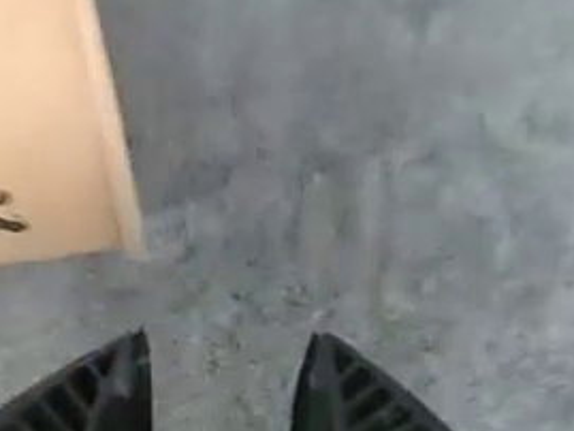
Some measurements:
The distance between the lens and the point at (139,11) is 8.1 inches.
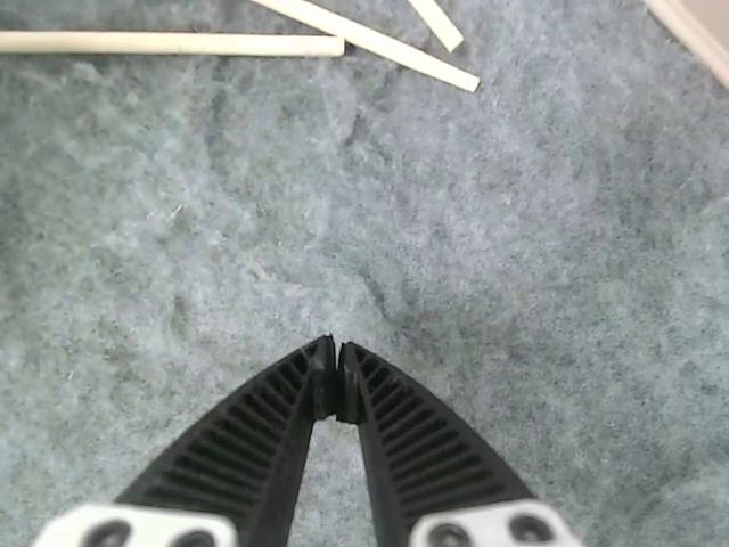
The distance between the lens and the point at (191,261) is 6.1 inches.
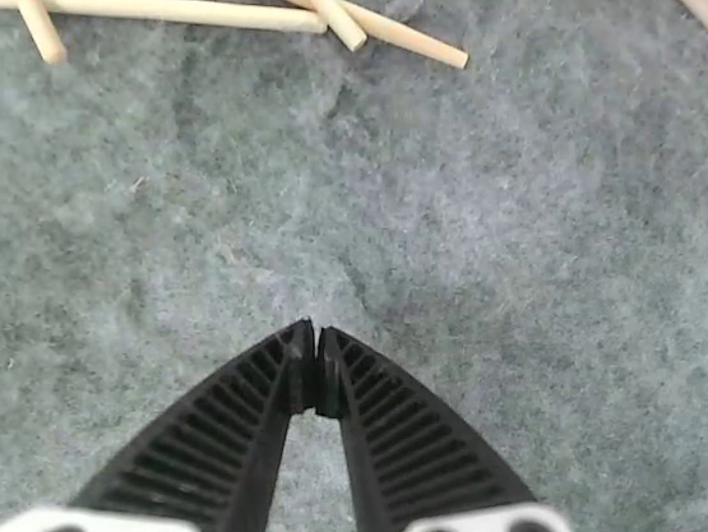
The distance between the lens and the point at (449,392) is 6.6 inches.
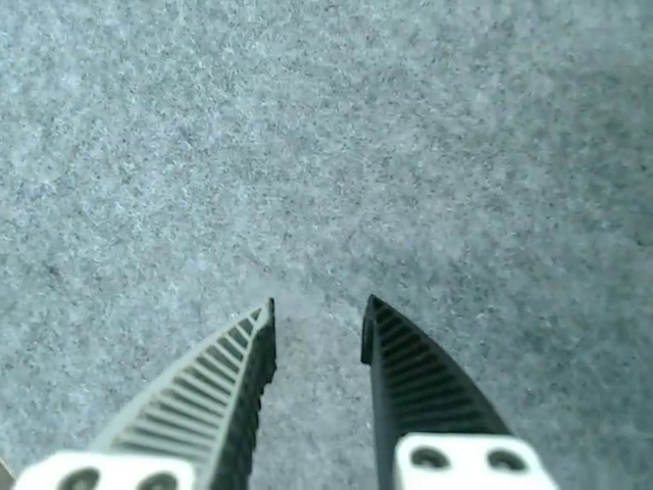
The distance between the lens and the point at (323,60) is 7.3 inches.
